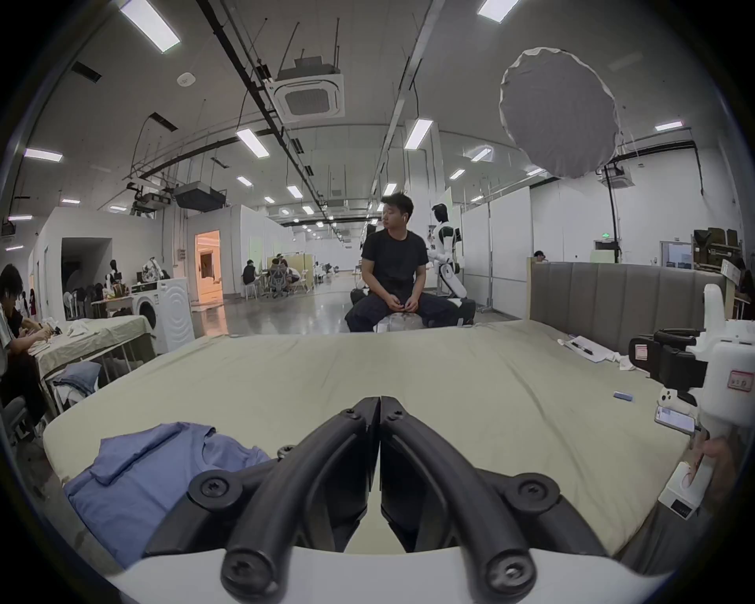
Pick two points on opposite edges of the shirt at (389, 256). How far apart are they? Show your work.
Physical size ≈ 42.9 cm
Edge pixels: (364, 243), (416, 270)
Size in pixels = √((416 − 364)² + (270 − 243)²) = 59 px
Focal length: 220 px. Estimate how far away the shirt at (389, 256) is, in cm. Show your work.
Distance from the camera = focal length × physical size ÷ size in pixels = 220 × 42.9 ÷ 59 = 160.0 cm
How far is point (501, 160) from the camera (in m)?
5.72
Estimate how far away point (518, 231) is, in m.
2.52
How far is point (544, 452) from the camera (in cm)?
27.0
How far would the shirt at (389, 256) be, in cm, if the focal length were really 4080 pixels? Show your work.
Distance from the camera = focal length × physical size ÷ size in pixels = 4080 × 42.9 ÷ 59 = 2966.6 cm
